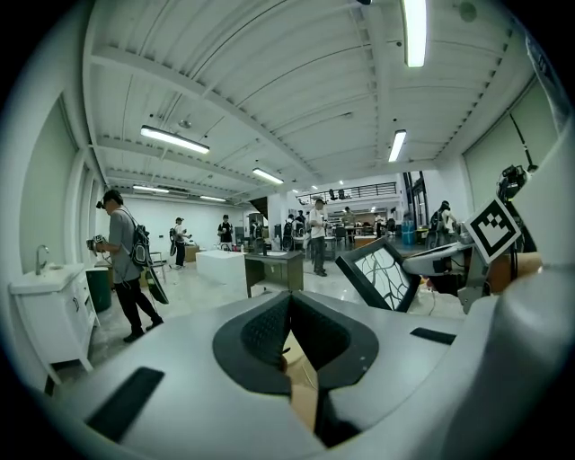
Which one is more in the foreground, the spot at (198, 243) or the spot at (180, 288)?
the spot at (180, 288)
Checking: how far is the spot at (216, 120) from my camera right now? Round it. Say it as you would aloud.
one hundred seventy-four centimetres
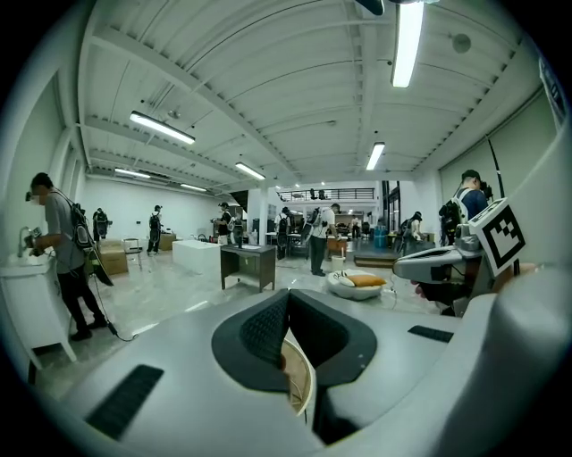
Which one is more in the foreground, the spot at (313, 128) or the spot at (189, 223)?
the spot at (313, 128)
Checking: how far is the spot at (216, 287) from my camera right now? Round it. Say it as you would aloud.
two hundred fourteen centimetres
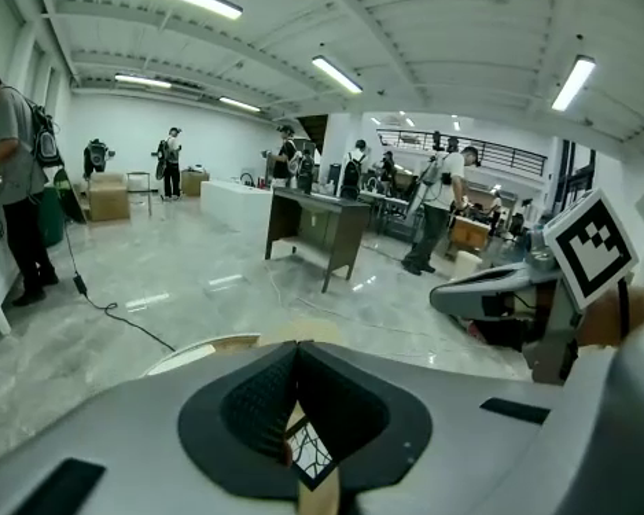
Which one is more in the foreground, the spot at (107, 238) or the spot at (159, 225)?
the spot at (107, 238)
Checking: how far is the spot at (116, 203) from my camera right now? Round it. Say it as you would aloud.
two hundred sixteen centimetres
